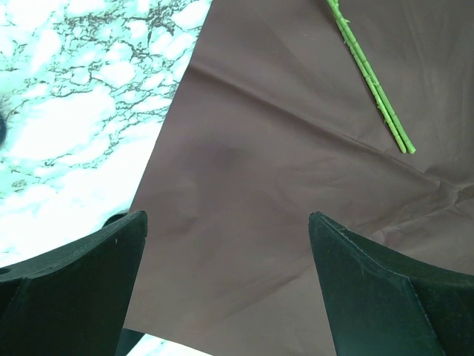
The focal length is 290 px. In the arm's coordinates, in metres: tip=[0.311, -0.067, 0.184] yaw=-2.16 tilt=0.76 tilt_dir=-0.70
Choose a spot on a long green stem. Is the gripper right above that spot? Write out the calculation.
Long green stem: at (404, 142)
Going straight down, the gripper lands at: (217, 181)
Gap right in the picture: about 0.214 m
Gap up in the picture: about 0.040 m
Picture right, in the arm's axes = (cos(yaw), sin(yaw)) = (cos(-2.16), sin(-2.16)) = (-0.556, -0.831)
Picture up, in the arm's axes = (-sin(yaw), cos(yaw)) = (0.831, -0.556)
Move = gap right * picture right + gap up * picture up = 0.214 * (-0.556, -0.831) + 0.040 * (0.831, -0.556) = (-0.086, -0.200) m
New position = tip + move = (0.311, -0.067) + (-0.086, -0.200) = (0.225, -0.267) m
Distance to move = sqrt((-0.086)^2 + (-0.200)^2) = 0.218 m
Lined up (within 0.02 m)? 0.218 >= 0.02, so no
